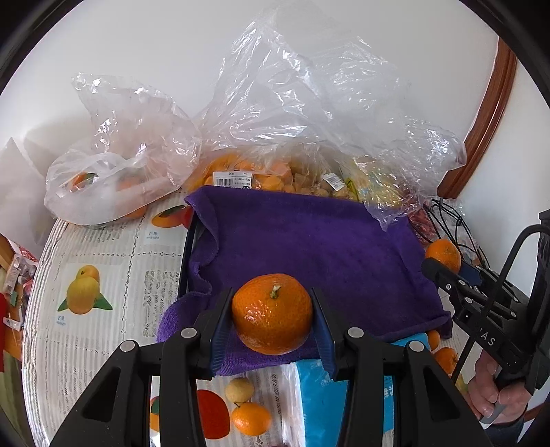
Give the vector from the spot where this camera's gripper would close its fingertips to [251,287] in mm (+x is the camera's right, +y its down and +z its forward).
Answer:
(-9, -11, -31)

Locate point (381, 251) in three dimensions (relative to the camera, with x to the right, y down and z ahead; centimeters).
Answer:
(17.2, 2.0, 30.0)

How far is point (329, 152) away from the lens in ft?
0.839

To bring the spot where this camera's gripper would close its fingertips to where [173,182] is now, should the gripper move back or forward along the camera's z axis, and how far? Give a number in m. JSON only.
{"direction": "forward", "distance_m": 0.029}

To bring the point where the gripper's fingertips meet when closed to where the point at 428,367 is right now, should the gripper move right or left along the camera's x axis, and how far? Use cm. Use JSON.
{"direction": "right", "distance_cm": 5.6}

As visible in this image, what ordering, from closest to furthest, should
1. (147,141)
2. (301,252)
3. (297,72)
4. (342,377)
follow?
(342,377)
(297,72)
(147,141)
(301,252)

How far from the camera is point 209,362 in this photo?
64 millimetres

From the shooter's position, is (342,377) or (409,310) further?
(409,310)

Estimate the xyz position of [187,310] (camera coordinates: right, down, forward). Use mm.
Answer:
(-74, 63, 168)

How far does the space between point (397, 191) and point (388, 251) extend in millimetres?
116

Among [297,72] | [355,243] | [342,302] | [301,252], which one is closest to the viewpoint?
[297,72]

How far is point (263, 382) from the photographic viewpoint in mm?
166

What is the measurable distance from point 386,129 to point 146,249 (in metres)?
0.309

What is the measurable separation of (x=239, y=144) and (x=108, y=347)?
231mm

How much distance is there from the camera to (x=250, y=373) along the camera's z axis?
17.0 centimetres

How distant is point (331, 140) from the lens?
12.2cm

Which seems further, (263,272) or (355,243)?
(355,243)

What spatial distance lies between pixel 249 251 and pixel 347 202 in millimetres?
167

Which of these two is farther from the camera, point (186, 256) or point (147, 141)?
point (186, 256)

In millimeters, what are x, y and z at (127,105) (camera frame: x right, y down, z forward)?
(-122, -113, 120)

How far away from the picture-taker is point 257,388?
162mm

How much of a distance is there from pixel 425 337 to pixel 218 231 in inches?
10.47

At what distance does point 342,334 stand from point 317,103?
0.125 m

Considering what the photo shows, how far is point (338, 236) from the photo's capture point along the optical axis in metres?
0.300

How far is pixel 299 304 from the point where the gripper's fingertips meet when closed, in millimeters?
41

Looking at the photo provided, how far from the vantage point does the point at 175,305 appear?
0.525ft

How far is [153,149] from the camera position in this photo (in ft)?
0.511
